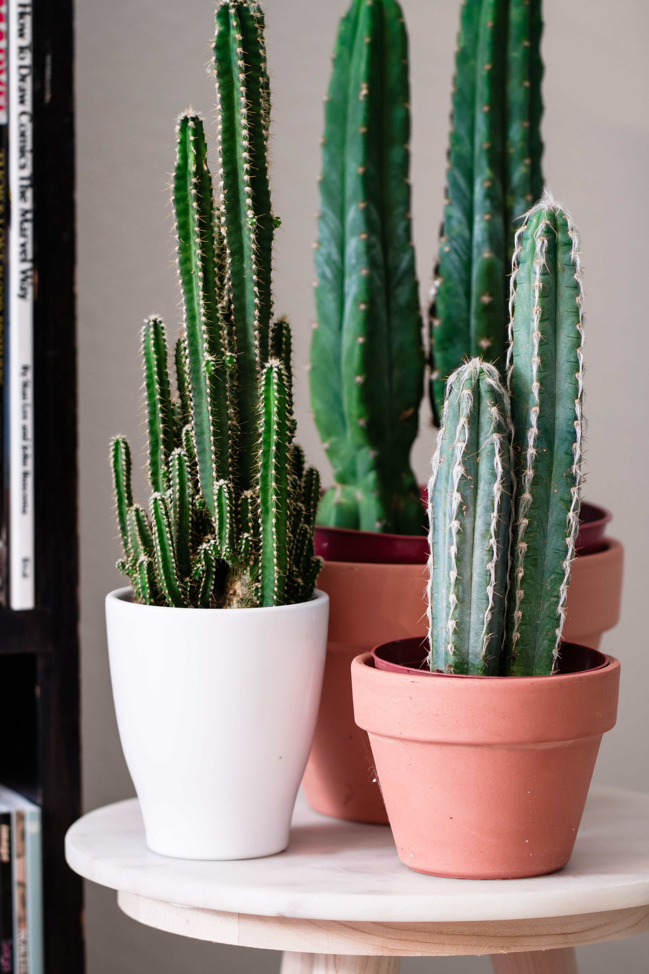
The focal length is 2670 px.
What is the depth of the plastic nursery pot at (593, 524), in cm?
130.0
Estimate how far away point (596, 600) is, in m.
1.262
